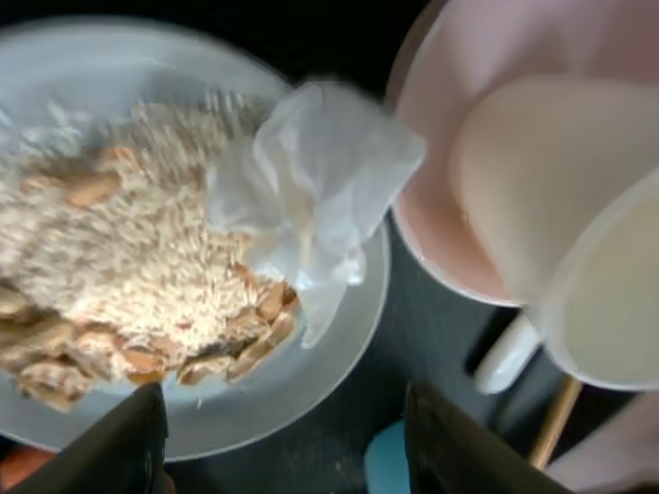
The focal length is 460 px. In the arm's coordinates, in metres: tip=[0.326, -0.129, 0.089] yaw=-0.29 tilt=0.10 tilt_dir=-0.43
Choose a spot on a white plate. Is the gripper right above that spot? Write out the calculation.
White plate: at (87, 63)
Spot straight below the gripper: (269, 278)
Error right in the picture ≈ -0.053 m
Error up in the picture ≈ 0.059 m
Picture right, in the arm's axes = (cos(yaw), sin(yaw)) = (cos(-0.29), sin(-0.29)) = (0.958, -0.286)
Picture up, in the arm's axes = (-sin(yaw), cos(yaw)) = (0.286, 0.958)
Move = error right × picture right + error up × picture up = -0.053 × (0.958, -0.286) + 0.059 × (0.286, 0.958) = (-0.034, 0.072) m
New position = tip + move = (0.326, -0.129) + (-0.034, 0.072) = (0.292, -0.057) m
Length of the move = √((-0.034)² + 0.072²) = 0.080 m
Lined up (within 0.02 m)? 0.080 ≥ 0.02, so no
